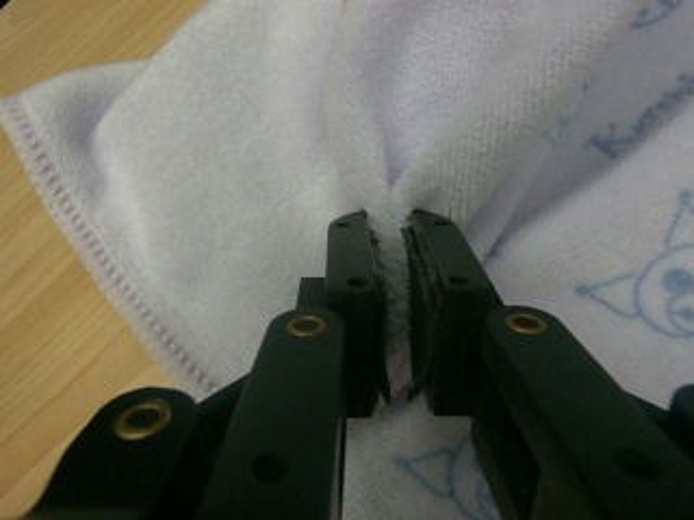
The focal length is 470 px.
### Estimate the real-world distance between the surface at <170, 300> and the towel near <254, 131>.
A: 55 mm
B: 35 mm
A

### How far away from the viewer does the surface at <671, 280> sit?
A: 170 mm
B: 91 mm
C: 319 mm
B

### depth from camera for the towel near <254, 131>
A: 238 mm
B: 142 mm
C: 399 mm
B

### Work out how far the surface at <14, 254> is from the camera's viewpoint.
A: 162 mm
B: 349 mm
A

